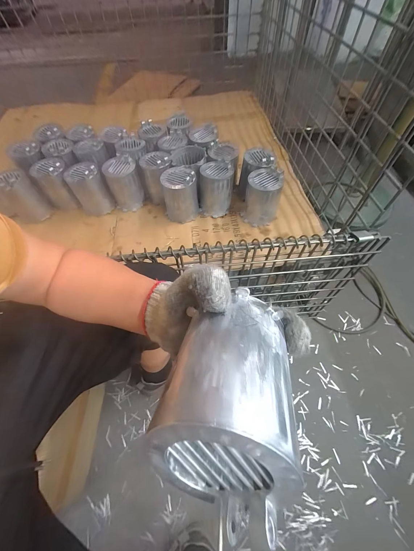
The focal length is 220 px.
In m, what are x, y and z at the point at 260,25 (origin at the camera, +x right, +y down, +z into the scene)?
(0.183, -0.861, 0.746)

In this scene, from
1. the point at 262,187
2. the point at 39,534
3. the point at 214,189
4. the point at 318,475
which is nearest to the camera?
the point at 39,534

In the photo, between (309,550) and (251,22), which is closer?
(309,550)

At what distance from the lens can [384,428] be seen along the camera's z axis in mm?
653

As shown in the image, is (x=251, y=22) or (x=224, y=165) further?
(x=251, y=22)

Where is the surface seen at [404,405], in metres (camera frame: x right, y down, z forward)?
(0.613, 0.404, 0.673)

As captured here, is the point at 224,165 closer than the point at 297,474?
No

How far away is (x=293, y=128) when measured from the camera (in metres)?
0.70

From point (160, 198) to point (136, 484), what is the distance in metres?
0.83

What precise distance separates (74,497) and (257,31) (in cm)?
161.5

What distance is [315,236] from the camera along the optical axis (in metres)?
0.43

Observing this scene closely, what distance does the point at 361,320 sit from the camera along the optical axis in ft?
2.67

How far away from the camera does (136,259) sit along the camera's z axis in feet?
1.40

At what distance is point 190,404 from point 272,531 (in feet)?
0.28

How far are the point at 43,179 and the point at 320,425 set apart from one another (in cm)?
105.5

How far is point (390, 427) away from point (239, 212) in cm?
78.7

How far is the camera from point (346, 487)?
598 mm

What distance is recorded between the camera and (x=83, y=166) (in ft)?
1.85

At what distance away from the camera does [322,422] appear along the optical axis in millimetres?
677

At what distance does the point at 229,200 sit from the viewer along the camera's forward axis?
585 mm

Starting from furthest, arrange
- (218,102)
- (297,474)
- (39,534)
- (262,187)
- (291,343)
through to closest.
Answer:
(218,102) > (262,187) > (39,534) > (291,343) > (297,474)

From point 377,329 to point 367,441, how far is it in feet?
1.19

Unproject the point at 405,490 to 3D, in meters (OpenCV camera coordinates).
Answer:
(0.539, 0.586, 0.589)
